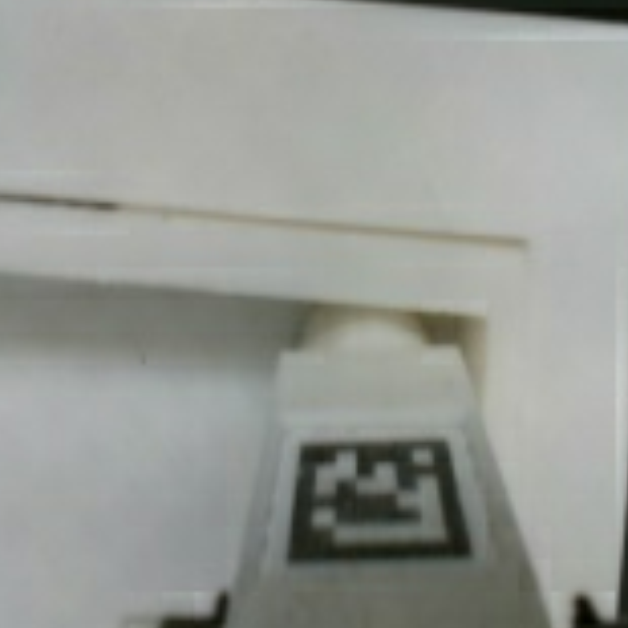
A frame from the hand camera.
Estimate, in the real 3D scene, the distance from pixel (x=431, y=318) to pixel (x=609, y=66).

Approximately 3.8 cm

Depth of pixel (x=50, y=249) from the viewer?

Approximately 10.9 cm

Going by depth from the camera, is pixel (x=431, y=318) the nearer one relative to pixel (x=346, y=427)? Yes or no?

No

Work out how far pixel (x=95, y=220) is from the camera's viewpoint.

Approximately 10.9 cm

